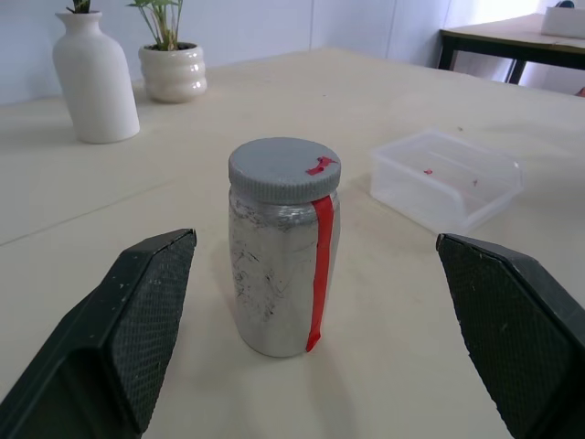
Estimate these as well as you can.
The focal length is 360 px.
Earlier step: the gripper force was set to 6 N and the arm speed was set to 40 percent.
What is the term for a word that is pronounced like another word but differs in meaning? Such a word is called a homophone.
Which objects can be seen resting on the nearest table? A silver cylindrical container with a grey lid, a translucent plastic box, a white vase and a white pot holding a plant are on the table.
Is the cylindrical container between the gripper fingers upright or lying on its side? Upright
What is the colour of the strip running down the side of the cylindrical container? The strip is red.
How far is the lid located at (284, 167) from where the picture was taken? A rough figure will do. 149 millimetres
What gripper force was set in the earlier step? 6 N
